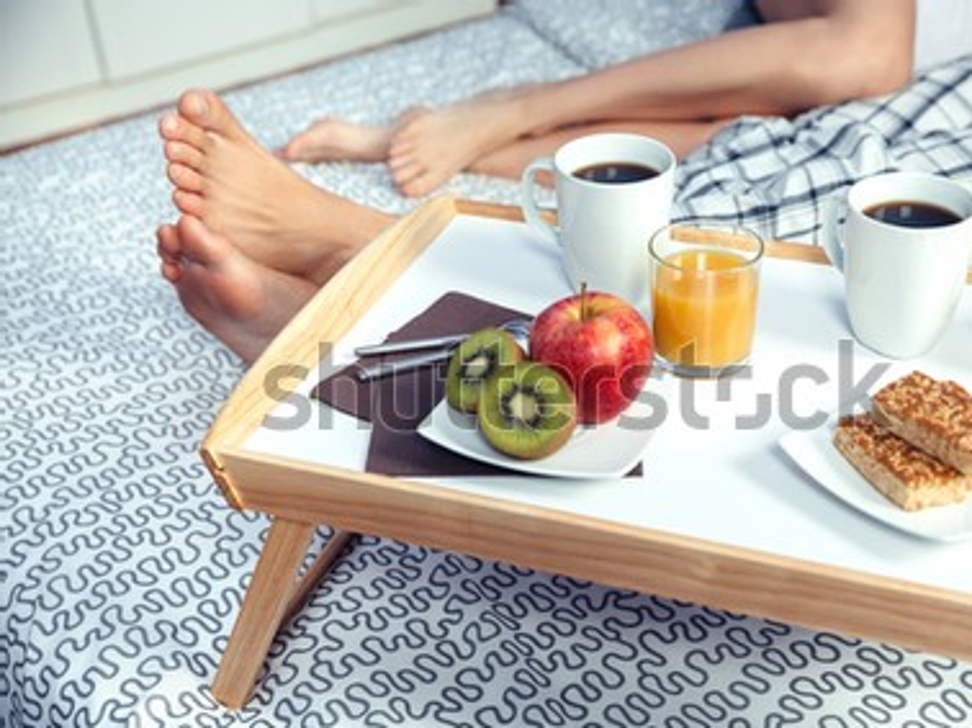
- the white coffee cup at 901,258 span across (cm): 11.1
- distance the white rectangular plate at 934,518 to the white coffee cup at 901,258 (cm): 18.6
